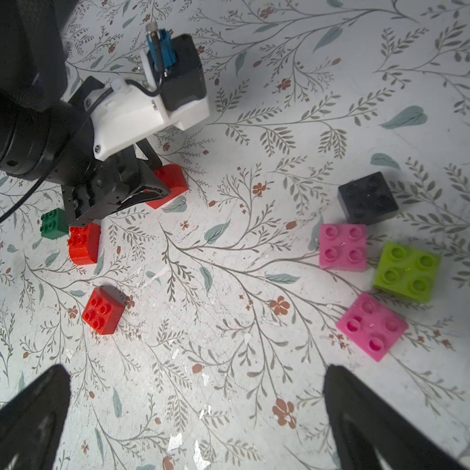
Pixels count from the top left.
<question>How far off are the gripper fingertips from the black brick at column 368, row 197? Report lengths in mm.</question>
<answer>185mm</answer>
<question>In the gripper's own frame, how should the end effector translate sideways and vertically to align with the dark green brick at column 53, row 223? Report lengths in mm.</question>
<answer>left: 200mm and down: 64mm</answer>
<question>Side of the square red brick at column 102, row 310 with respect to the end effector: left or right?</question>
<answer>left</answer>
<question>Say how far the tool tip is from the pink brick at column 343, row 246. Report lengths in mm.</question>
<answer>158mm</answer>
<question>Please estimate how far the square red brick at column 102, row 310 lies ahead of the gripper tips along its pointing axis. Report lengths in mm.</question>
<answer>154mm</answer>
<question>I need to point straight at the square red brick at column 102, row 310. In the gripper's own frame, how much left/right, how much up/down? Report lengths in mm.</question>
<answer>left: 106mm and down: 109mm</answer>
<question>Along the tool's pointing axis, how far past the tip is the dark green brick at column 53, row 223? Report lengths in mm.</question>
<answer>260mm</answer>
